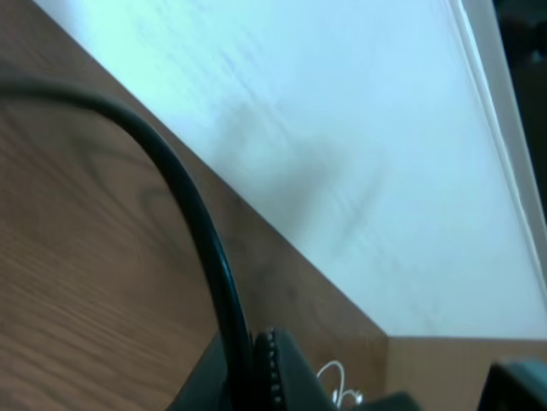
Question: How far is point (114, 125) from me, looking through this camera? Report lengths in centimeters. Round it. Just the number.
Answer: 46

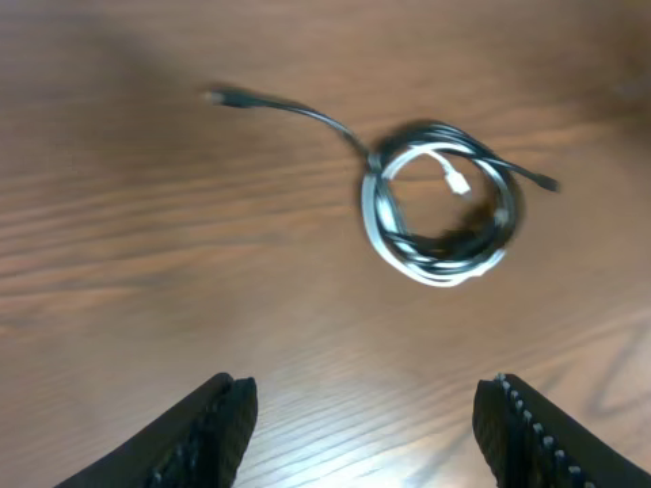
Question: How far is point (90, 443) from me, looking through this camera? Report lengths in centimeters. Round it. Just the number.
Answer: 28

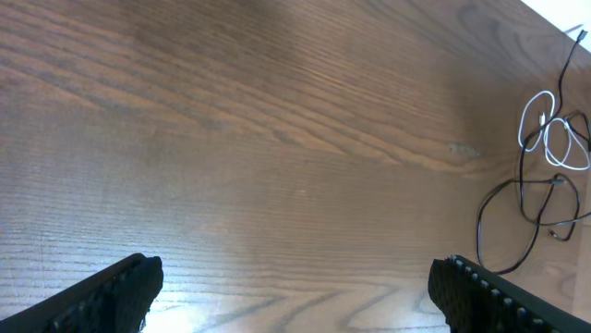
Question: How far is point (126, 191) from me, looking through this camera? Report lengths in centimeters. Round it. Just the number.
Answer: 27

